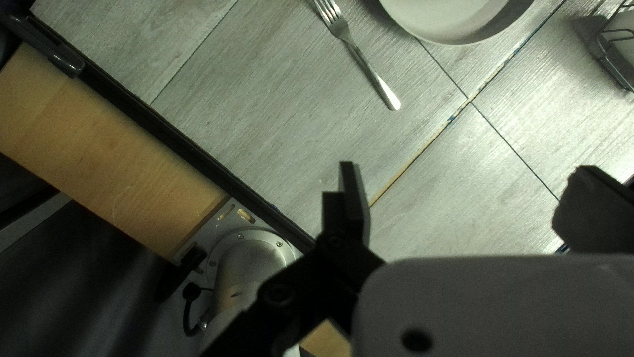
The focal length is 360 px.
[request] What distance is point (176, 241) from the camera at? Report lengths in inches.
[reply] It's 19 in away.
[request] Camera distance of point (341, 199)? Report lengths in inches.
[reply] It's about 5 in away.
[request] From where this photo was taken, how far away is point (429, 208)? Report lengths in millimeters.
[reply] It's roughly 536 mm from the lens.
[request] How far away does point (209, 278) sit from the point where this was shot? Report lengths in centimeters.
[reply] I'd estimate 51 cm.
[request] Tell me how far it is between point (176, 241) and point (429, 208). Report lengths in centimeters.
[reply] About 37 cm apart.
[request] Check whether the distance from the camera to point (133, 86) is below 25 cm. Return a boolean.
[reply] false
